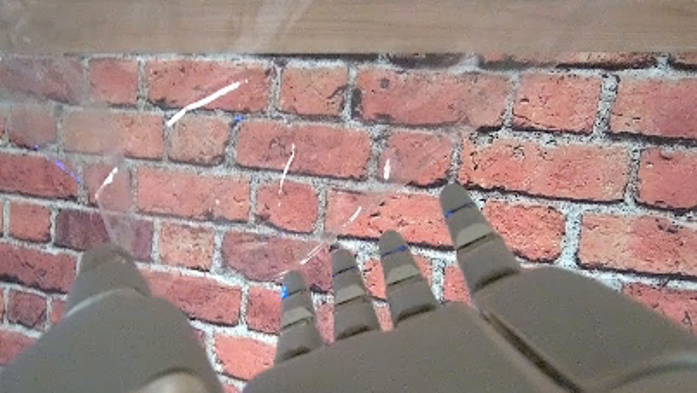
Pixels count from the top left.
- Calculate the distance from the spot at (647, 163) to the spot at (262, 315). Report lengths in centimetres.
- Roughly 48.4 cm.
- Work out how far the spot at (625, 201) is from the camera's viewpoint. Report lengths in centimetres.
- I'd say 46.7 cm.
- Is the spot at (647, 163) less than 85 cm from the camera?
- Yes.
